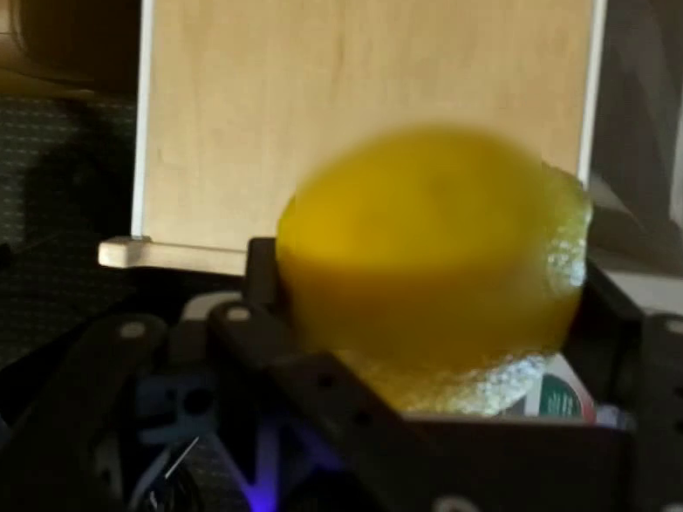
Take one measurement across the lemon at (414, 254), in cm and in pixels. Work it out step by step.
Actual size ≈ 6.6 cm
Edge pixels: (297, 191), (564, 335)
Size in the image = √((564 − 297)² + (335 − 191)²) = 303 px
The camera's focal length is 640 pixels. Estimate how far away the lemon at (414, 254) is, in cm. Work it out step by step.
Depth = focal length × actual size ÷ size in the image = 640 × 6.6 ÷ 303 = 13.9 cm
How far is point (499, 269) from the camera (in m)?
0.130
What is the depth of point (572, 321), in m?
0.145
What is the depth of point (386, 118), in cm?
49.9
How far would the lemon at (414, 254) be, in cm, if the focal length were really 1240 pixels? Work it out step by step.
Depth = focal length × actual size ÷ size in the image = 1240 × 6.6 ÷ 303 = 27.0 cm
